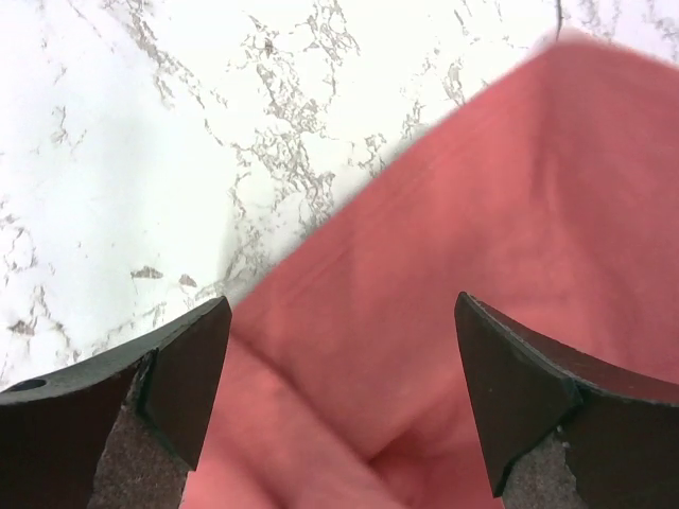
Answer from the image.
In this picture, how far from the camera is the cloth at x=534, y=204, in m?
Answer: ~0.259 m
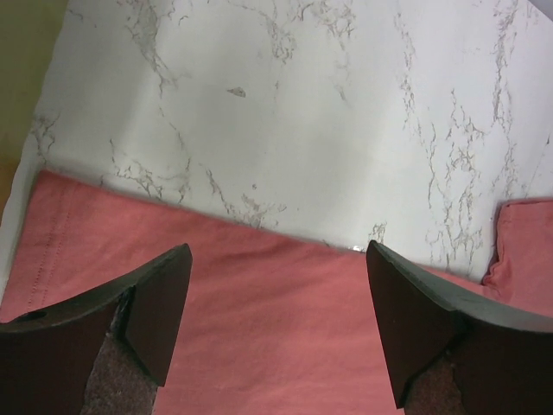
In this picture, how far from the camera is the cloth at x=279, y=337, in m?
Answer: ~0.258 m
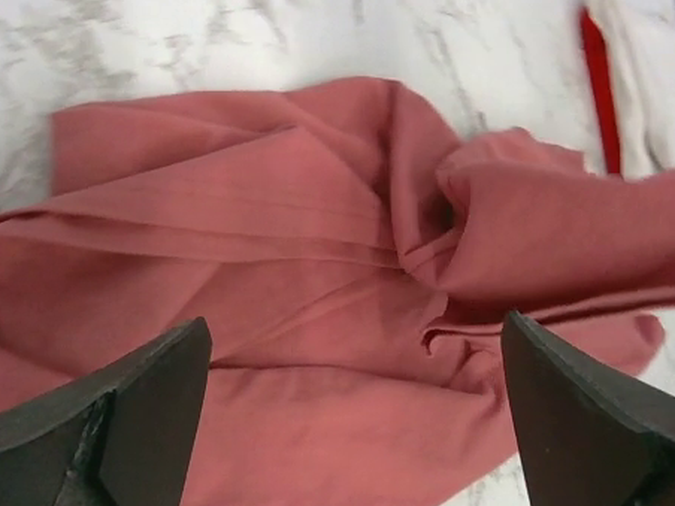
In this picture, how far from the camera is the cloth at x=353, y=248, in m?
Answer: ~0.322 m
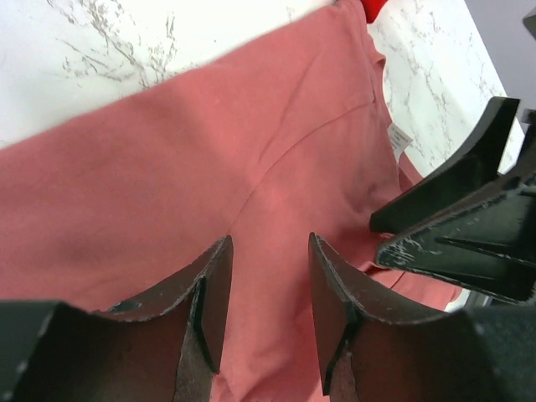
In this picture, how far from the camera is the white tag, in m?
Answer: ~0.302 m
